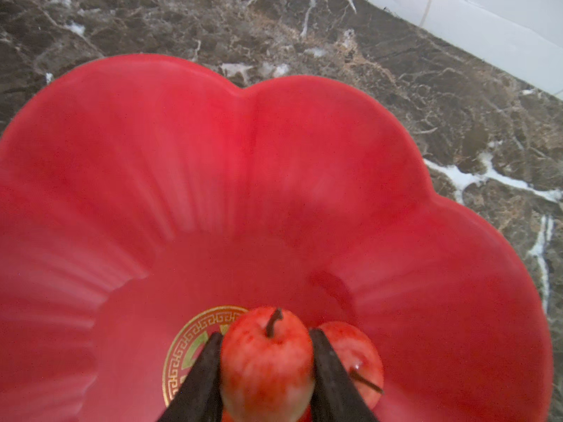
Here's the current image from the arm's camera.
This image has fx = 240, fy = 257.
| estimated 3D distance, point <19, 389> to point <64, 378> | 0.6in |
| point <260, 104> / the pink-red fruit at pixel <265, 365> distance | 3.5in |
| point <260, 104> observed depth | 3.8in |
